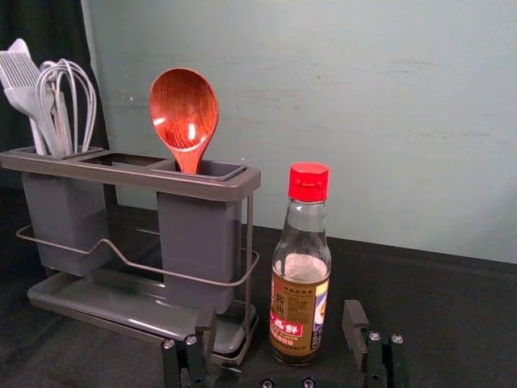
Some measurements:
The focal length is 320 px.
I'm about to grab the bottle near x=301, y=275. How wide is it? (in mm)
45 millimetres
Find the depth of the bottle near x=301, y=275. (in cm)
23.9 centimetres
